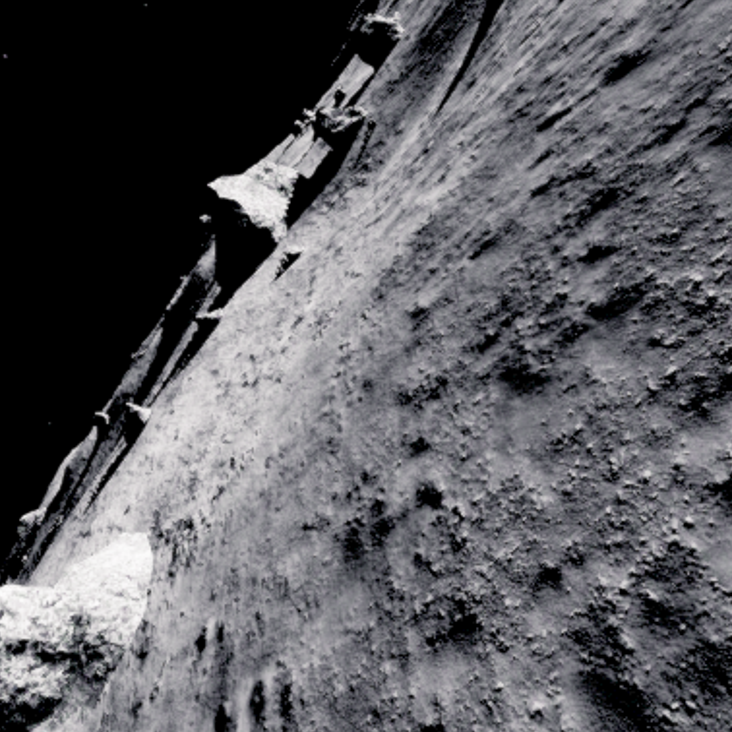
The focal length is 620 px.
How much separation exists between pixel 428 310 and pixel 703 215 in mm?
6871

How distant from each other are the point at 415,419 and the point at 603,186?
4918 millimetres

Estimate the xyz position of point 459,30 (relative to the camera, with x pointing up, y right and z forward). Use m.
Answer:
(22.79, 6.32, 38.50)

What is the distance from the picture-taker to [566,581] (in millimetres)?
6130

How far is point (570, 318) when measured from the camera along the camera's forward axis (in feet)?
25.9

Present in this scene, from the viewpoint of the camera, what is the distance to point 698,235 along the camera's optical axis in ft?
20.6

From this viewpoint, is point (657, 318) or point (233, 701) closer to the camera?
point (657, 318)

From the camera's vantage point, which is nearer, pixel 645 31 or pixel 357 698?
pixel 357 698

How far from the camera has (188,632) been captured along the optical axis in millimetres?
15580

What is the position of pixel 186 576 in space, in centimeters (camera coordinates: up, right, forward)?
(-524, -447, 1800)

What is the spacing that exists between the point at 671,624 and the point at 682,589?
0.90 feet

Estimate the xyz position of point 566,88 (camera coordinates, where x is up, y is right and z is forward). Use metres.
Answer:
(5.82, 4.19, 11.80)

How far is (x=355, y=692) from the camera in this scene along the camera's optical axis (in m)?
8.68

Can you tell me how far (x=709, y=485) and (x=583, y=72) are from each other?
943cm

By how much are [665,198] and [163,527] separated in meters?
20.9

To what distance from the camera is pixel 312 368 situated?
19294mm

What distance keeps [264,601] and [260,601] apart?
0.21 m

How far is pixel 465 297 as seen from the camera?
1134cm

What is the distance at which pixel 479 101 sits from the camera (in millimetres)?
19500

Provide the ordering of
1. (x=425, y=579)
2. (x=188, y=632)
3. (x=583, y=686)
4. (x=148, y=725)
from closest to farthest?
(x=583, y=686)
(x=425, y=579)
(x=148, y=725)
(x=188, y=632)

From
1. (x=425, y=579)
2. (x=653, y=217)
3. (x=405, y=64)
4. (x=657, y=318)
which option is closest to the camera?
(x=657, y=318)

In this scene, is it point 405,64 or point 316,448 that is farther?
point 405,64

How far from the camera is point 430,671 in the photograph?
746cm
